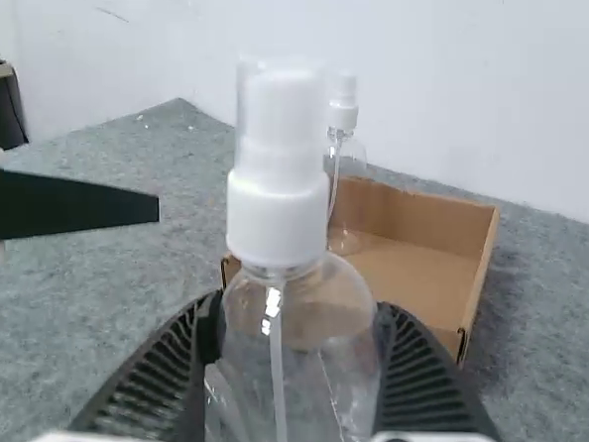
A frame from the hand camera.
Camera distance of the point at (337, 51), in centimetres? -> 50.0
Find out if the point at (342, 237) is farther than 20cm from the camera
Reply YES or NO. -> YES
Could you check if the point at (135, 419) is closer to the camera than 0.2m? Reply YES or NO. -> YES
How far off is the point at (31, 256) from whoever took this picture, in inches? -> 14.7
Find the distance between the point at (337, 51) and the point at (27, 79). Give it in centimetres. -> 86.0
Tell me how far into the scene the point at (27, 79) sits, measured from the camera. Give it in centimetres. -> 103.4
